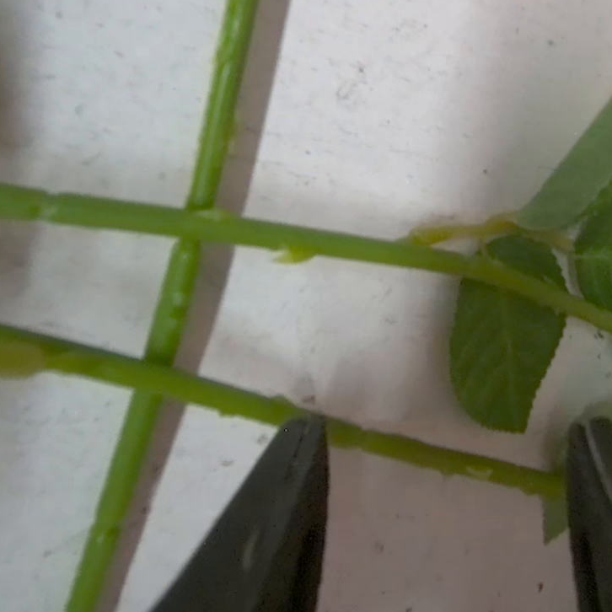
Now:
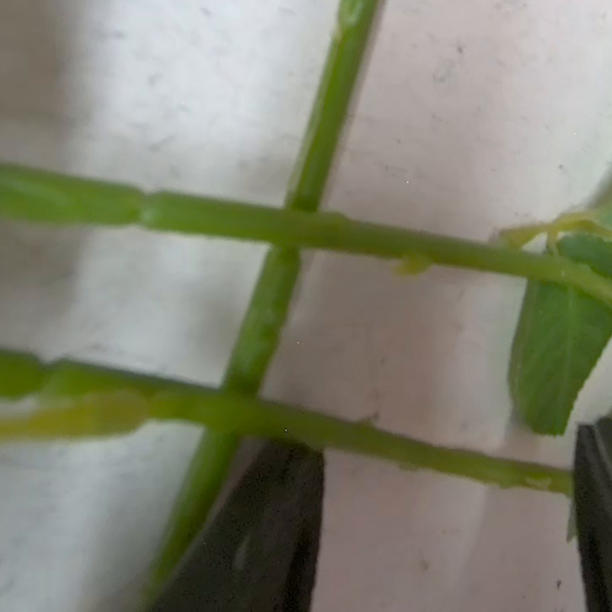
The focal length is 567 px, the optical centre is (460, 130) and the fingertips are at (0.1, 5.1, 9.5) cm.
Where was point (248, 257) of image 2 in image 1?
[162, 249]
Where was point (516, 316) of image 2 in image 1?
[452, 313]
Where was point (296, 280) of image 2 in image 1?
[213, 271]
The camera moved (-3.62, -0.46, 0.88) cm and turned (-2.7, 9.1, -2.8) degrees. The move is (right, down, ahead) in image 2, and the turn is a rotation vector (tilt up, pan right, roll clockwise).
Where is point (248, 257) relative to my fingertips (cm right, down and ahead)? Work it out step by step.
Same point in image 1: (162, 249)
Lens distortion: small
Corrected for the turn = (162, 249) rotated by (2.7, -9.1, 2.8) degrees = (33, 214)
Shift in x = 33 - 248 = -215 px
Pixels from centre = 33 - 460 = -427 px
Depth = (focal length × move right - pixels from centre × move ahead) / shift = (567 × (-3.62) - (-427) × 0.88) / (-215) = (-2052.54 - (-375.76)) / (-215) = -1676.78 / (-215) = 7.8 cm
Right of the camera = (x - centre x) × depth / focal length = (248 - 460) × 7.8 / 567 = -2.9 cm
Down from the camera = (y - centre y) × depth / focal length = (257 - 130) × 7.8 / 567 = 1.7 cm
From the fingertips = (right, down, depth) - fingertips = (-2.9, 1.7, 7.8) - (0.1, 5.1, 9.5) = (-3.0, -3.4, -1.7) cm
Between the fingers? no
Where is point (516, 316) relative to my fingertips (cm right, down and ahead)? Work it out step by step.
Same point in image 1: (452, 313)
Lens distortion: small
Corrected for the turn = (452, 313) rotated by (2.7, -9.1, 2.8) degrees = (353, 284)
Shift in x = 353 - 516 = -163 px
Pixels from centre = 353 - 460 = -107 px
Depth = (focal length × move right - pixels from centre × move ahead) / shift = (567 × (-3.62) - (-107) × 0.88) / (-163) = (-2052.54 - (-94.16)) / (-163) = -1958.38 / (-163) = 12.0 cm
Right of the camera ≈ 1.2 cm
Down from the camera ≈ 3.7 cm
From the fingertips = (right, down, depth) - fingertips = (1.2, 3.7, 12.0) - (0.1, 5.1, 9.5) = (1.1, -1.4, 2.5) cm
Between the fingers? no
